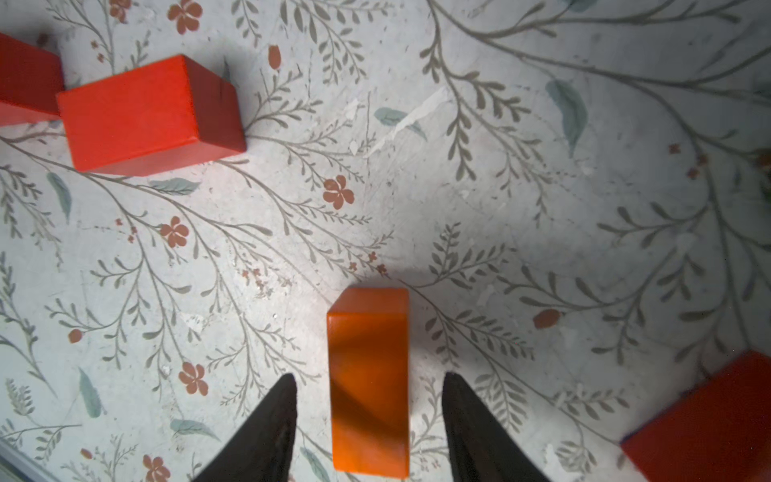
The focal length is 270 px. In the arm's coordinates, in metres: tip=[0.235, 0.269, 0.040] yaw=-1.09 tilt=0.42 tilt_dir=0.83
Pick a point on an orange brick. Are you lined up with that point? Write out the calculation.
Orange brick: at (370, 380)
Going straight down, the gripper lands at: (376, 385)
Error right in the image ≈ -0.002 m
Error up in the image ≈ 0.002 m
Image right, in the arm's axes = (cos(yaw), sin(yaw)) = (cos(-1.09), sin(-1.09)) = (0.462, -0.887)
Image up, in the arm's axes = (-sin(yaw), cos(yaw)) = (0.887, 0.462)
Move = error right × image right + error up × image up = -0.002 × (0.462, -0.887) + 0.002 × (0.887, 0.462) = (0.001, 0.003) m
Target = tip + move = (0.235, 0.269) + (0.001, 0.003) = (0.236, 0.272) m
Length of the move = √(0.001² + 0.003²) = 0.003 m
Lined up (within 0.02 m)? 0.003 < 0.02, so yes
